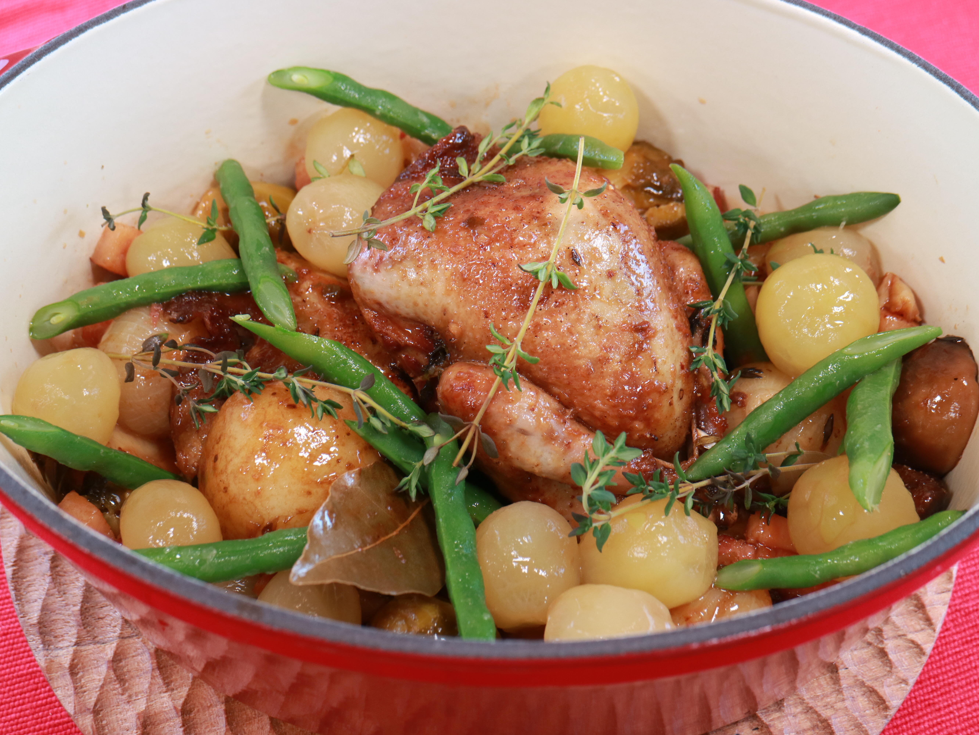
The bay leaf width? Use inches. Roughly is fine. 1 inch.
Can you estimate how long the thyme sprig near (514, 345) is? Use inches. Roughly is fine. 3 inches.
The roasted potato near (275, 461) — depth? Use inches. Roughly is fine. 11 inches.
